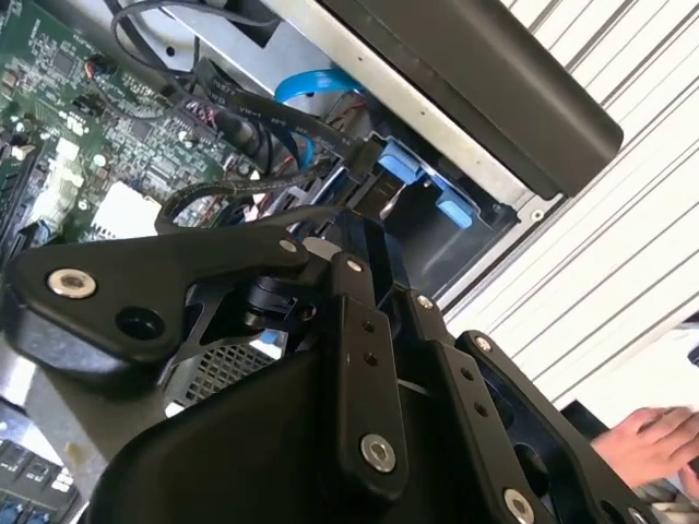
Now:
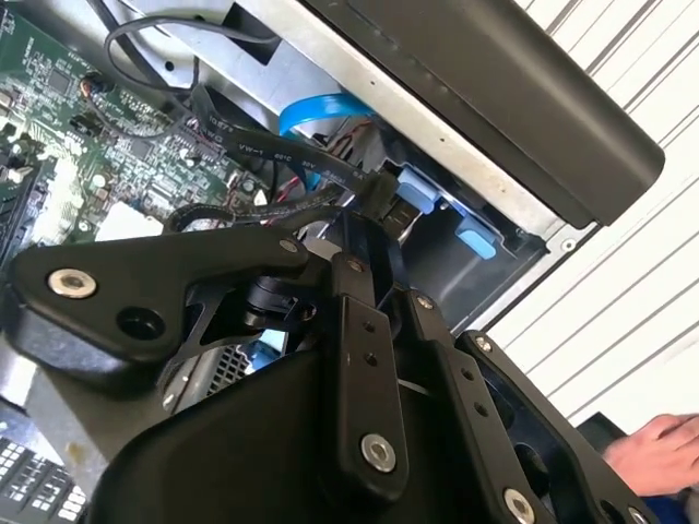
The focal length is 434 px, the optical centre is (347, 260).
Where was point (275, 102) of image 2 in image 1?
[272, 83]
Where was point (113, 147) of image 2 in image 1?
[113, 128]
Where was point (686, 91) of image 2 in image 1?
[658, 89]
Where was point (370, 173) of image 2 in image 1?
[357, 139]
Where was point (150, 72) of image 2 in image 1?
[152, 56]
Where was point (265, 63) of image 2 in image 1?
[263, 46]
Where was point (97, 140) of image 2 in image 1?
[99, 120]
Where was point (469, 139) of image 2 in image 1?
[447, 113]
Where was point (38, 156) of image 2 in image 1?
[41, 135]
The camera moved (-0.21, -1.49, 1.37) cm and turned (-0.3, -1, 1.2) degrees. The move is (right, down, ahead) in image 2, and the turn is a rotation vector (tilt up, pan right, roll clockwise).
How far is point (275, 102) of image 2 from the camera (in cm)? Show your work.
Match in image 1: (272, 83)
Lens distortion: small
With the camera's turn undone = (272, 83) rotated by (0.3, 1, -1.2) degrees = (276, 82)
Parallax in y = 82 - 102 = -20 px
Pixels from centre = 82 - 260 = -178 px
Depth = (focal length * move down - pixels from centre * move ahead) / parallax = (434 * (-1.49) - (-178) * 1.37) / (-20) = (-646.66 - (-243.86)) / (-20) = -402.8 / (-20) = 20.1 cm
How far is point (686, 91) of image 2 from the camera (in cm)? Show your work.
Match in image 1: (658, 89)
Lens distortion: small
With the camera's turn undone = (658, 89) rotated by (0.3, 1, -1.2) degrees = (667, 78)
Parallax in x = 667 - 686 = -19 px
Pixels from centre = 667 - 347 = 320 px
Depth = (focal length * move right - pixels from centre * move ahead) / parallax = (434 * (-0.21) - 320 * 1.37) / (-19) = (-91.14 - 438.4) / (-19) = -529.54 / (-19) = 27.9 cm
